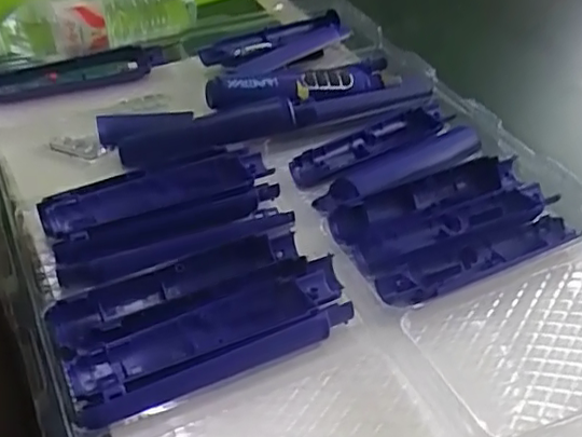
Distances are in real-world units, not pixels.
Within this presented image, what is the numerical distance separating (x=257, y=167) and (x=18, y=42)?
1.137 feet

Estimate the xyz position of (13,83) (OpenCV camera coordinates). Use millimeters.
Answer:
(-268, -130, 620)

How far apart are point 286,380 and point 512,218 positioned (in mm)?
222

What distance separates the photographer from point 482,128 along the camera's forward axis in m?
0.589

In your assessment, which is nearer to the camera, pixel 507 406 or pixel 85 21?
pixel 507 406

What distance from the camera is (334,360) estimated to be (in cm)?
41.0

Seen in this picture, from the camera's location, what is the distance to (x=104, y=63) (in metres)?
0.638

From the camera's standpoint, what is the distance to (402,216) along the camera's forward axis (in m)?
0.476

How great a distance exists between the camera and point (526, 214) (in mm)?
490

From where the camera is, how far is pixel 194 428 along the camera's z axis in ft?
1.213

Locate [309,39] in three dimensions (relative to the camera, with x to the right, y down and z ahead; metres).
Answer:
(0.020, -0.192, 0.686)

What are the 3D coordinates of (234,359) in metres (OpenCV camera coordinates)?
(-0.033, 0.082, 0.373)

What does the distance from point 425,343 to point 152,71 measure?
15.96 inches

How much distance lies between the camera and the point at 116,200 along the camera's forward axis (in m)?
0.475

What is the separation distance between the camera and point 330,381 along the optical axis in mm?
400

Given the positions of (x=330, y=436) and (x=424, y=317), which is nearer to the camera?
(x=330, y=436)

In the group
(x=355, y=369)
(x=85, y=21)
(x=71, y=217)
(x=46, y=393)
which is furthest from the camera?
(x=85, y=21)

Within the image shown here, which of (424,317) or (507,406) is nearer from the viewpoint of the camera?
(507,406)

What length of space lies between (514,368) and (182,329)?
20.7 cm

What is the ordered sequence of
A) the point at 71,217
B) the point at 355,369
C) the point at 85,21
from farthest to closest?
1. the point at 85,21
2. the point at 71,217
3. the point at 355,369

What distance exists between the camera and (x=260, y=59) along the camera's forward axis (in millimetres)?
654

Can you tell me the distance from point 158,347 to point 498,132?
14.46 inches

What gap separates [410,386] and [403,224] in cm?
12.6
